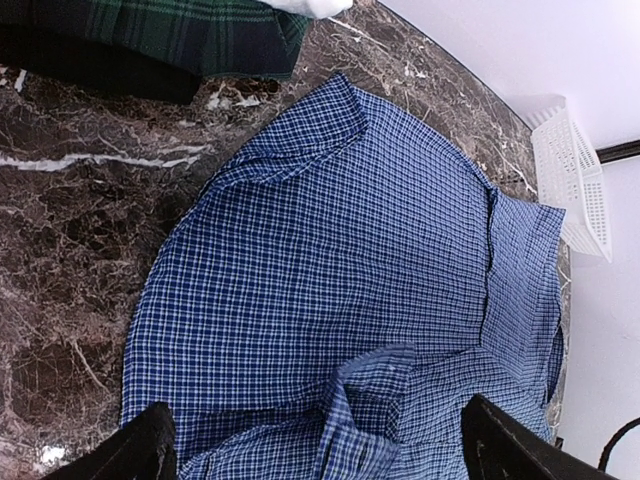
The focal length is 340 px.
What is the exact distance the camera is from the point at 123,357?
18.2 centimetres

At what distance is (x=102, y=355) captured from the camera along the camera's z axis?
0.574 feet

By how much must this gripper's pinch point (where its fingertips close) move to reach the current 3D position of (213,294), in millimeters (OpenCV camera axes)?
(-66, -19, 123)

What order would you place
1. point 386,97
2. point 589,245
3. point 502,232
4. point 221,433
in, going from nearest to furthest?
point 221,433
point 386,97
point 502,232
point 589,245

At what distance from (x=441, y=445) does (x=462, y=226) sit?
24.7 cm

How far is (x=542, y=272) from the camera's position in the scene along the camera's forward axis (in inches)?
19.12

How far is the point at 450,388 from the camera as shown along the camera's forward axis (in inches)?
12.22

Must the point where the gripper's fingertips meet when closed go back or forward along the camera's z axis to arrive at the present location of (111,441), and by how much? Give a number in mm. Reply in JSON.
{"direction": "back", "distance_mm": 28}

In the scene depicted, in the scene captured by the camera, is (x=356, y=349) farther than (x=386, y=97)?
No

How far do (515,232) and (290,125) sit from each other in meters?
0.385

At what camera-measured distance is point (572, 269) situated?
685 millimetres

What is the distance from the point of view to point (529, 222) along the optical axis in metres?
0.479

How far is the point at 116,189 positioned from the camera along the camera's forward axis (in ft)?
0.630

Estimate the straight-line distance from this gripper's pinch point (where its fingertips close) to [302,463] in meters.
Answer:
0.164

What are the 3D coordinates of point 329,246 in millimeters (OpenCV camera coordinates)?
(14, 4, 271)

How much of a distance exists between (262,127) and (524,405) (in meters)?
0.490

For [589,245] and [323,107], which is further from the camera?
[589,245]

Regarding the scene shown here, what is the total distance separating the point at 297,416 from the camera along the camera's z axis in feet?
0.765

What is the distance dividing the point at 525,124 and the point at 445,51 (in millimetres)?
266

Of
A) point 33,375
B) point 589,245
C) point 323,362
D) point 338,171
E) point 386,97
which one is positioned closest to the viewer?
point 33,375

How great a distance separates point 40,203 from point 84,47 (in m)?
0.099

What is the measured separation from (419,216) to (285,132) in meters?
0.164

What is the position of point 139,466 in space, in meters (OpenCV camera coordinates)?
(-0.046, 0.061, 0.071)

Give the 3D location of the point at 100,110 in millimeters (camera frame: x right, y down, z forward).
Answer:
(-141, -87, 188)

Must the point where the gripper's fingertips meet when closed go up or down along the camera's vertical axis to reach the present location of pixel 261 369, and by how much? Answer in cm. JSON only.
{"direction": "down", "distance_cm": 3.6}

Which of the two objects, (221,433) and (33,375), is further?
(221,433)

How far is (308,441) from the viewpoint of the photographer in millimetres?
225
